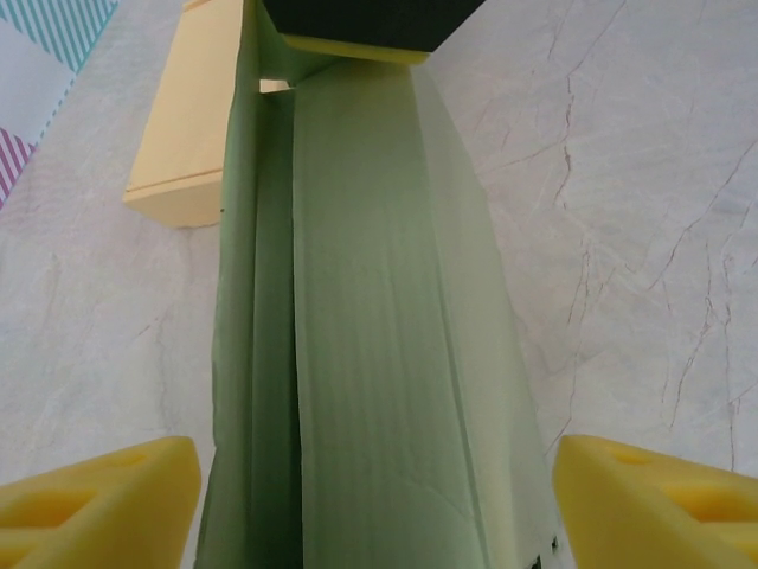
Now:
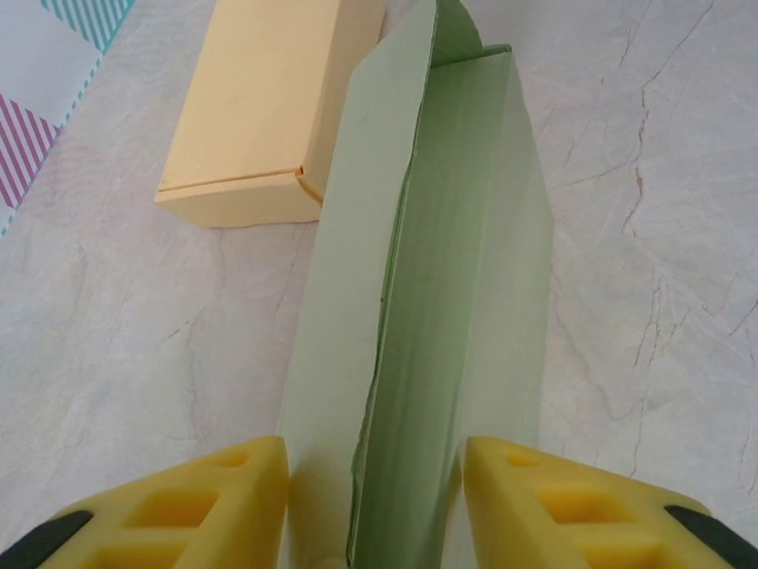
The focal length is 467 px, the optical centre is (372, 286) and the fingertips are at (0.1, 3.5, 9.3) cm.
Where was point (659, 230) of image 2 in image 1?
[585, 200]
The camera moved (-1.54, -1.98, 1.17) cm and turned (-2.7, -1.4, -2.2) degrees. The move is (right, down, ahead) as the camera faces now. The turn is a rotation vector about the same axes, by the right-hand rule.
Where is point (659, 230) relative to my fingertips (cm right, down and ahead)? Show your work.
Match in image 1: (585, 200)
Lens distortion: small
Corrected for the turn = (585, 200) rotated by (2.7, 1.4, 2.2) degrees = (605, 185)
Disparity in x = 605 − 659 = -54 px
Pixels from centre = 605 − 372 = 233 px
Depth = (focal length × move right − pixels from centre × move ahead) / disparity = (467 × (-1.54) − 233 × 1.17) / (-54) = (-719.18 − 272.61) / (-54) = -991.79 / (-54) = 18.4 cm
Right of the camera = (x − centre x) × depth / focal length = (659 − 372) × 18.4 / 467 = 11.3 cm
Down from the camera = (y − centre y) × depth / focal length = (230 − 286) × 18.4 / 467 = -2.2 cm
From the fingertips = (right, down, depth) − fingertips = (11.3, -2.2, 18.4) − (0.1, 3.5, 9.3) = (11.2, -5.7, 9.1) cm
Between the fingers? no
